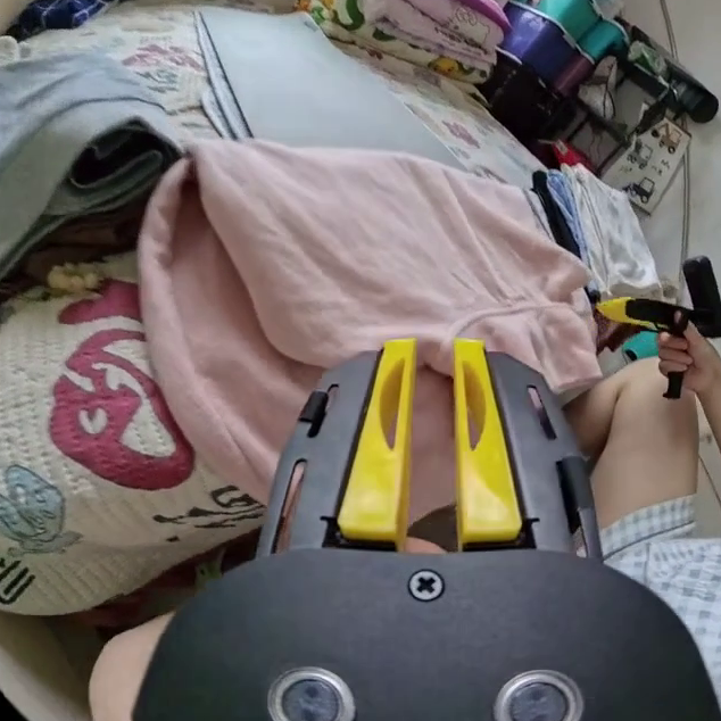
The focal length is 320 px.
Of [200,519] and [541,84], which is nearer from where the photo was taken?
[200,519]

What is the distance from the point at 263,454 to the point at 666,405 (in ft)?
2.124

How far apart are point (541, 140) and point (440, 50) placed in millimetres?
1293

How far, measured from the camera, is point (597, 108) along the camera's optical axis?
1371 millimetres

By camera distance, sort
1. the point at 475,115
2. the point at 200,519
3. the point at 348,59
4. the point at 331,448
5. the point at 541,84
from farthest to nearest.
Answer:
the point at 541,84
the point at 475,115
the point at 348,59
the point at 200,519
the point at 331,448

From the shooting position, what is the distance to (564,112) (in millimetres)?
1670

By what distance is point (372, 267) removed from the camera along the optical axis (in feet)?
1.004

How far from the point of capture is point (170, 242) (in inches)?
10.32

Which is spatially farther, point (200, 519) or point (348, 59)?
point (348, 59)

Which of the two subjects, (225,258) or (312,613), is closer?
(312,613)

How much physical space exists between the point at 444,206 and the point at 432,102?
0.914 m

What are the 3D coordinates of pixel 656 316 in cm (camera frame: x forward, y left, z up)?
(28.4, -36.9, 5.0)

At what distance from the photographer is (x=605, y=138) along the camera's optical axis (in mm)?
1636

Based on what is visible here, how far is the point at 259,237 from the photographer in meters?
0.251

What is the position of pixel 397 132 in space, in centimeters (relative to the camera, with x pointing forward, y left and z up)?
(60.5, -6.0, 51.0)

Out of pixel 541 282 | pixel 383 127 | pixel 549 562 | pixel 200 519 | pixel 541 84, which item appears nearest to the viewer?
pixel 549 562

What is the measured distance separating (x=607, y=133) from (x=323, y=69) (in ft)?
8.060

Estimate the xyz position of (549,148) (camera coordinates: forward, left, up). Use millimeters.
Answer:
(1750, -1336, 1588)

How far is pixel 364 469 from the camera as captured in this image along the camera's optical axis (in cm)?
7.8

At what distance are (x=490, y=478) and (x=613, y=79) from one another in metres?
2.839

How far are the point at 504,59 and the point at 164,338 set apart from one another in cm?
236.8

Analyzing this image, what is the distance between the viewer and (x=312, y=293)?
0.876 ft

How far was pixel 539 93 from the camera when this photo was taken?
1.505 metres
